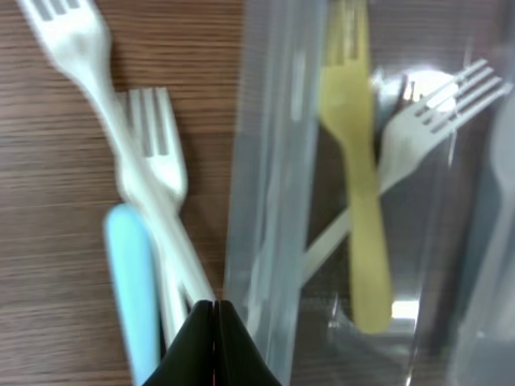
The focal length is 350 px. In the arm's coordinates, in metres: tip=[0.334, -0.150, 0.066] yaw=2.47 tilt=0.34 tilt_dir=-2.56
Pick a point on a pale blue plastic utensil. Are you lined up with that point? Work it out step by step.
Pale blue plastic utensil: pixel (127, 237)
Going straight down, the gripper lands at: (198, 240)
Gap right in the picture ≈ -0.033 m
Gap up in the picture ≈ 0.004 m
Picture right, in the arm's axes = (cos(yaw), sin(yaw)) = (cos(2.47), sin(2.47)) = (-0.783, 0.622)
Picture up, in the arm's axes = (-sin(yaw), cos(yaw)) = (-0.622, -0.783)
Move = gap right × picture right + gap up × picture up = -0.033 × (-0.783, 0.622) + 0.004 × (-0.622, -0.783) = (0.023, -0.024) m
New position = tip + move = (0.334, -0.150) + (0.023, -0.024) = (0.357, -0.174) m
Length of the move = √(0.023² + (-0.024)²) = 0.033 m
Lined up (within 0.02 m)? 0.033 ≥ 0.02, so no
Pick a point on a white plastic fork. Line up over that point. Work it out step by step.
White plastic fork: pixel (423, 124)
Going straight down, the gripper lands at: (198, 240)
Gap right in the picture ≈ 0.117 m
Gap up in the picture ≈ 0.059 m
Picture right, in the arm's axes = (cos(yaw), sin(yaw)) = (cos(2.47), sin(2.47)) = (-0.783, 0.622)
Picture up, in the arm's axes = (-sin(yaw), cos(yaw)) = (-0.622, -0.783)
Move = gap right × picture right + gap up × picture up = 0.117 × (-0.783, 0.622) + 0.059 × (-0.622, -0.783) = (-0.128, 0.027) m
New position = tip + move = (0.334, -0.150) + (-0.128, 0.027) = (0.206, -0.123) m
Length of the move = √((-0.128)² + 0.027²) = 0.131 m
Lined up before moving (within 0.02 m)? 0.131 ≥ 0.02, so no
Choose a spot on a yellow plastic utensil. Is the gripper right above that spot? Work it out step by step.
Yellow plastic utensil: pixel (347, 107)
Going straight down, the gripper lands at: (198, 240)
Gap right in the picture ≈ 0.074 m
Gap up in the picture ≈ 0.066 m
Picture right, in the arm's axes = (cos(yaw), sin(yaw)) = (cos(2.47), sin(2.47)) = (-0.783, 0.622)
Picture up, in the arm's axes = (-sin(yaw), cos(yaw)) = (-0.622, -0.783)
Move = gap right × picture right + gap up × picture up = 0.074 × (-0.783, 0.622) + 0.066 × (-0.622, -0.783) = (-0.099, -0.006) m
New position = tip + move = (0.334, -0.150) + (-0.099, -0.006) = (0.235, -0.156) m
Length of the move = √((-0.099)² + (-0.006)²) = 0.099 m
Lined up (within 0.02 m)? 0.099 ≥ 0.02, so no
